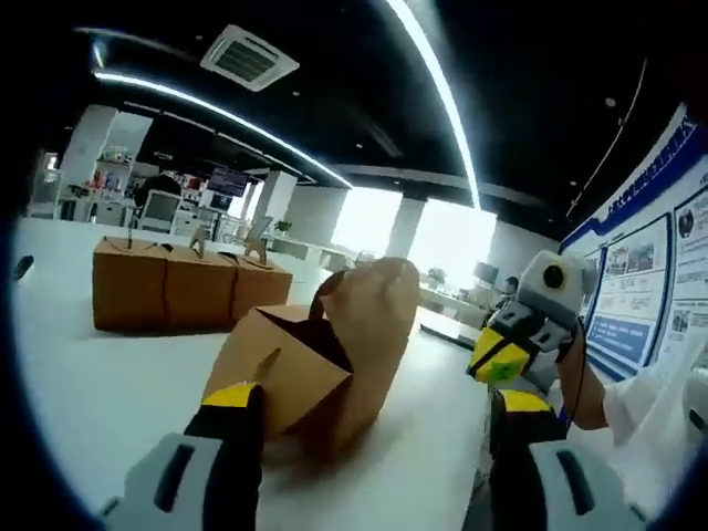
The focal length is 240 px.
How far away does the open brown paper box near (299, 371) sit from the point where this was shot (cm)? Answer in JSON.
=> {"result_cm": 11}
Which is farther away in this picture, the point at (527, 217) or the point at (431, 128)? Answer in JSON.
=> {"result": "point at (527, 217)"}
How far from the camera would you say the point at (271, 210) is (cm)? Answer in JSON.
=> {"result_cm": 512}
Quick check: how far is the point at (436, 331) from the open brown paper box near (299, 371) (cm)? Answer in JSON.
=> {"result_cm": 53}
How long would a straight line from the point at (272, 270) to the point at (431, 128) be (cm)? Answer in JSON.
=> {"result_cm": 313}
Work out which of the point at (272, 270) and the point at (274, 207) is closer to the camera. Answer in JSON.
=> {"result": "point at (272, 270)"}
